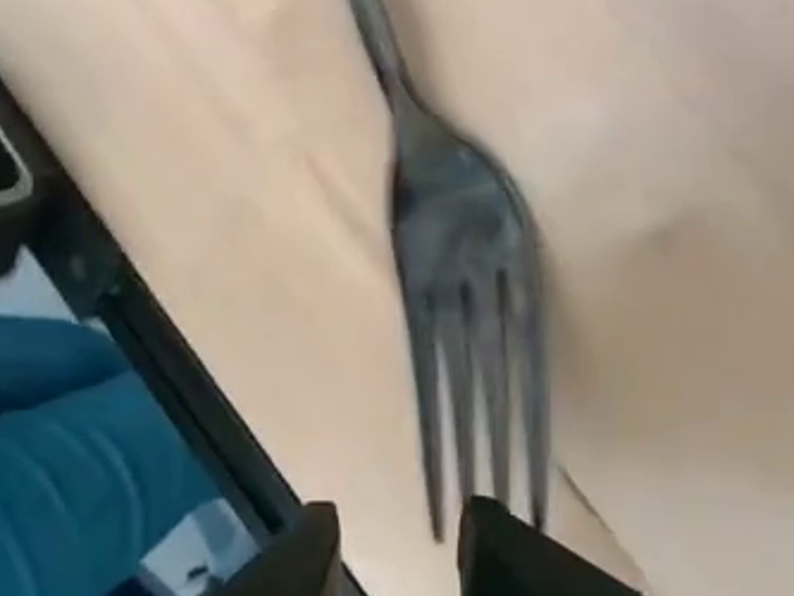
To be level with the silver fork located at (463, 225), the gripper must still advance 21 millimeters.
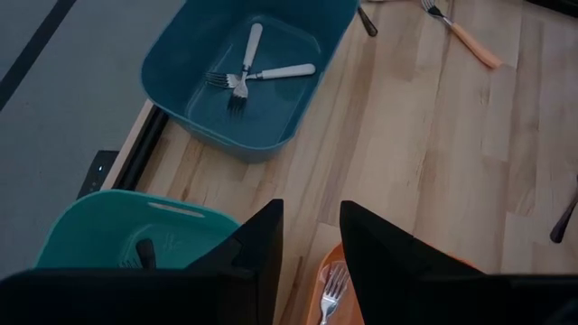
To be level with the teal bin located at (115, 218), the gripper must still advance 183 millimeters.
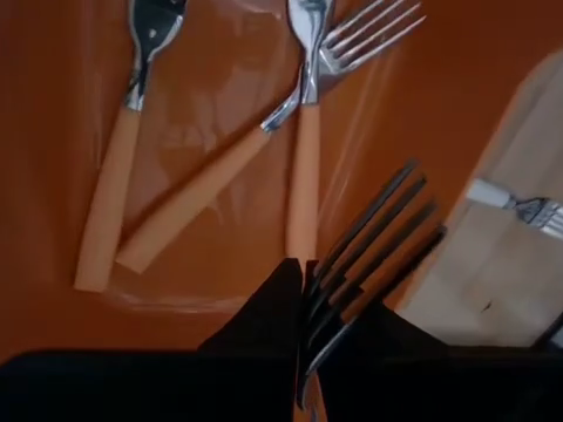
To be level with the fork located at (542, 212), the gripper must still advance 184 millimeters.
